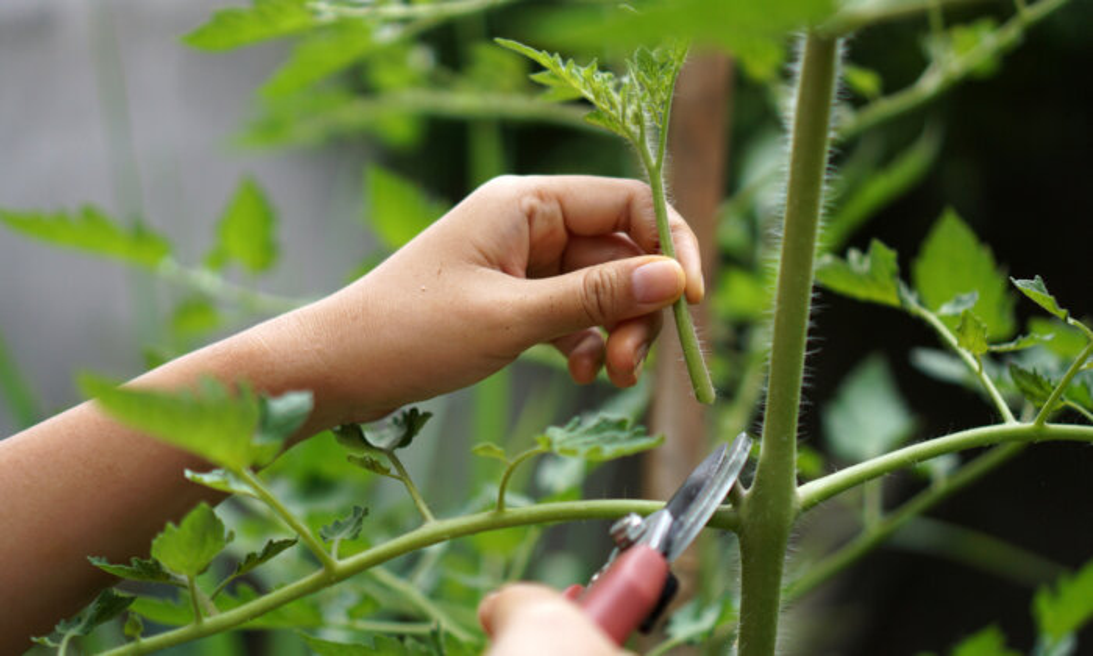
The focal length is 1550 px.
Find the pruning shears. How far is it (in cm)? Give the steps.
Pixel: (658, 547)
Edge pixels: (597, 623), (745, 433)
Size in pixels = √((745 - 597)² + (623 - 433)²) = 241 px
Real size ≈ 9.2 cm
Depth = focal length × real size / size in pixels = 1550 × 9.2 / 241 = 59.2 cm
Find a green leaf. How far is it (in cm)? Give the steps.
Pixel: (188, 417)
Edge pixels: (80, 388), (267, 449)
Size in pixels = √((267 - 80)² + (449 - 388)²) = 197 px
Real size ≈ 6.4 cm
Depth = focal length × real size / size in pixels = 1550 × 6.4 / 197 = 50.4 cm
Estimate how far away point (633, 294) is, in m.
0.638
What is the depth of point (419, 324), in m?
0.663
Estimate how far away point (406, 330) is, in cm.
66.2
